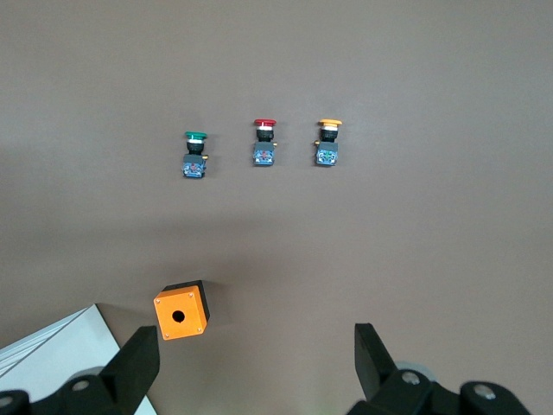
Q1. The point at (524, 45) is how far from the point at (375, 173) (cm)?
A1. about 33.7 cm

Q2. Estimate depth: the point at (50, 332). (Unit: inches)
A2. about 22.2 in

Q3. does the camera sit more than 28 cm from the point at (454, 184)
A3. yep

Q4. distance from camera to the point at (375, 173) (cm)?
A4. about 61.1 cm

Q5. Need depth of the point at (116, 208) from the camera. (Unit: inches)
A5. about 24.4 in

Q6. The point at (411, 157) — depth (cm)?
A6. about 60.7 cm

